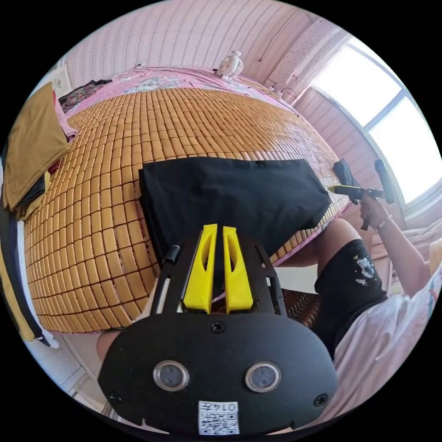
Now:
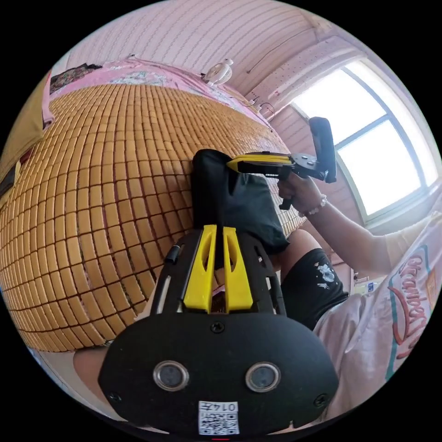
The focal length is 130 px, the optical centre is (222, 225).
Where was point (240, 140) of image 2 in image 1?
[265, 128]
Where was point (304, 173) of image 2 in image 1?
moved
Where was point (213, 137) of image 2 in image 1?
[237, 127]
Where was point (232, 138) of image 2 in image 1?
[257, 127]
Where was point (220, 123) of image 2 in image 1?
[242, 113]
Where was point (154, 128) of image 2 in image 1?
[177, 127]
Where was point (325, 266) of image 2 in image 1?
[365, 259]
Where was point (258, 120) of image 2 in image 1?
[282, 106]
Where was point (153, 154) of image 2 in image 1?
[179, 150]
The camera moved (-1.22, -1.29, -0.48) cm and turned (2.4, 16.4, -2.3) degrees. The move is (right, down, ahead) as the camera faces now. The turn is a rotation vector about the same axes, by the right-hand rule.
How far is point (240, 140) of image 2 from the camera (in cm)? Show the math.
Match in image 1: (265, 128)
Lens distortion: too large to triangulate
Estimated depth ≈ 49.5 cm
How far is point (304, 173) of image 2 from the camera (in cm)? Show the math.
Match in image 1: it moved, so can't triangulate
Estimated depth ≈ 19.8 cm
